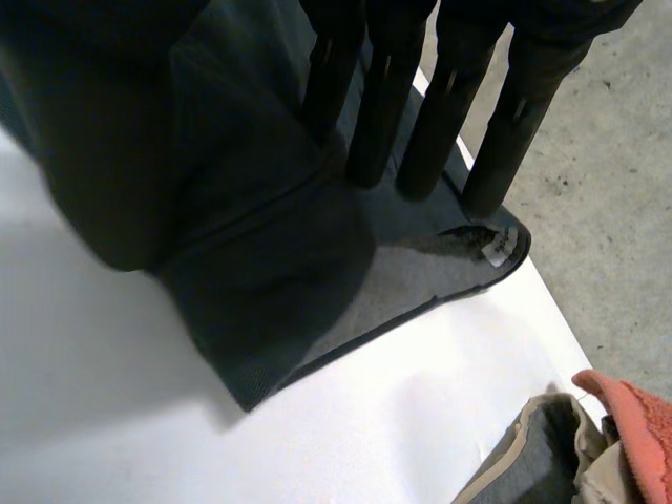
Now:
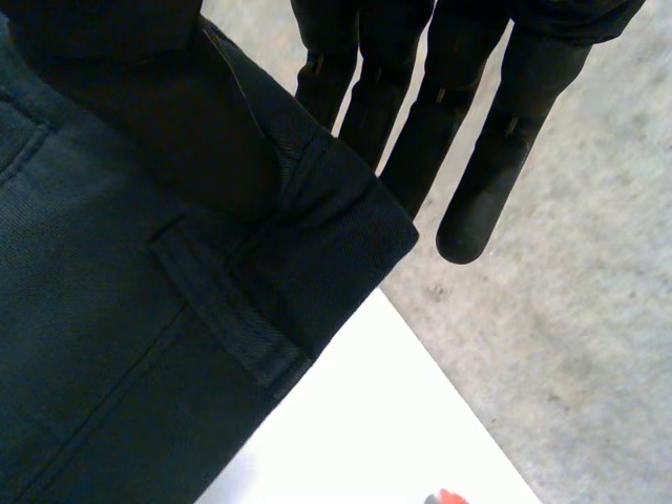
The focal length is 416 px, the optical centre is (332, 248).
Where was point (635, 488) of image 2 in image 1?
out of view
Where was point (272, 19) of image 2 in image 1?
out of view
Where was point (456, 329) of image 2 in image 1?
[573, 231]
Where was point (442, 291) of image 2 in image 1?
[567, 184]
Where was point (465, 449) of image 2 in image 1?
[573, 363]
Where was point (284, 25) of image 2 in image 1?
out of view
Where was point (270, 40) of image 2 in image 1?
out of view
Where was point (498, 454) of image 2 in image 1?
hidden
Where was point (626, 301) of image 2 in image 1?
out of view
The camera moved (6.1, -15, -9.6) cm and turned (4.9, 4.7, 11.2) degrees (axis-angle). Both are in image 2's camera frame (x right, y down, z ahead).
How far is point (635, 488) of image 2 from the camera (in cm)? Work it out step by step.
Match in image 1: out of view, so can't triangulate
Depth ≈ 50.7 cm
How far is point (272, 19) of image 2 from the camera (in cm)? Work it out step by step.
Match in image 1: out of view, so can't triangulate
Depth ≈ 77.6 cm
